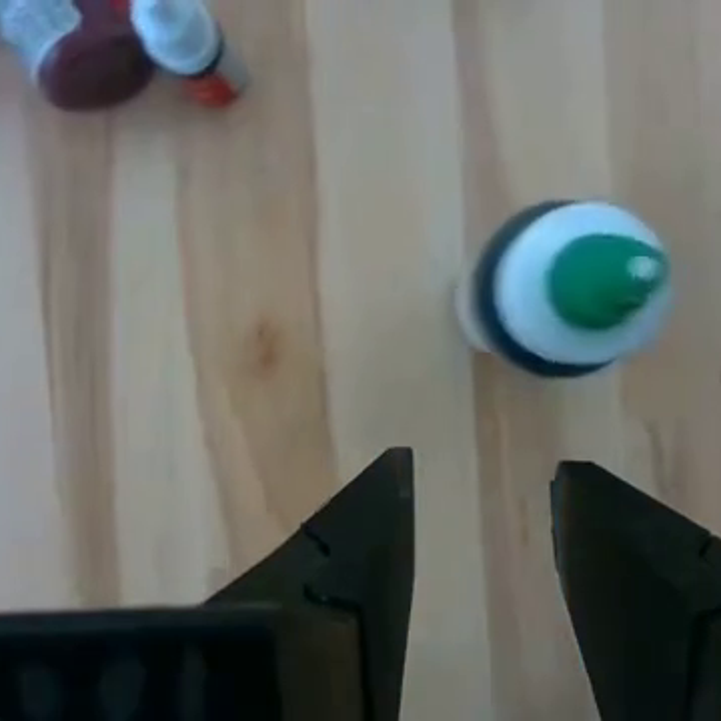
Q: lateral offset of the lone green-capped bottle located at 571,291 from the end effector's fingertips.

1.1cm to the right

